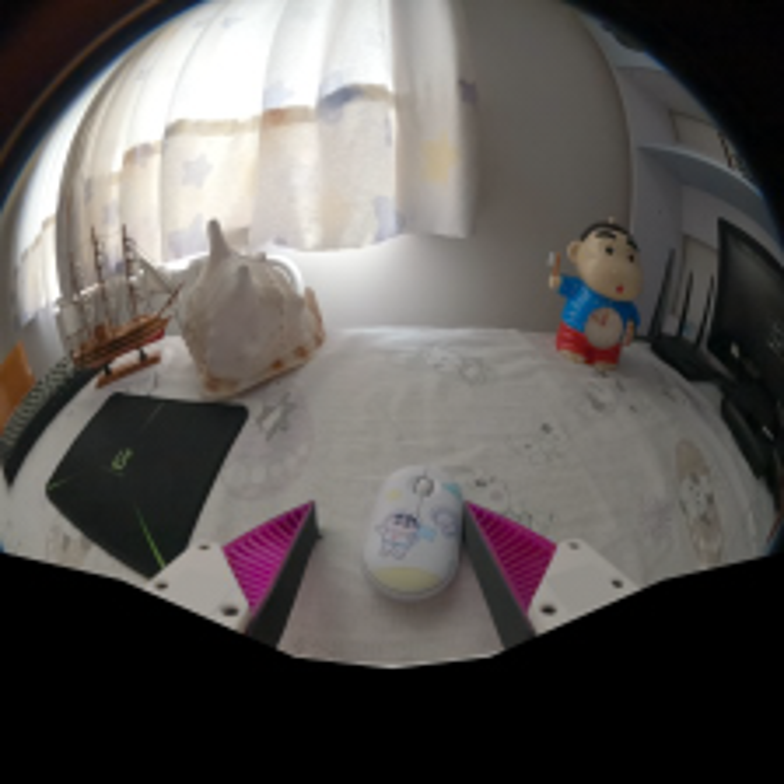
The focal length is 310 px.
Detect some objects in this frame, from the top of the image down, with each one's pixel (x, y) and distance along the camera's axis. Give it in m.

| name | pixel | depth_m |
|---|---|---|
| cartoon boy figurine | [600, 320] | 0.359 |
| large white seashell | [246, 320] | 0.283 |

